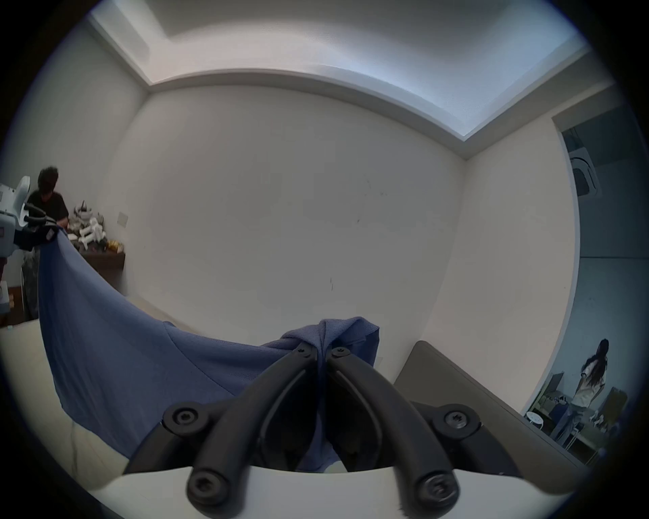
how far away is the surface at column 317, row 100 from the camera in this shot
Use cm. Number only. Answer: 102.9
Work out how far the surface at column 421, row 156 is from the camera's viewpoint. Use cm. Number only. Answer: 105.8
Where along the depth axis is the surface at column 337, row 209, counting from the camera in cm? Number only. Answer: 104.0
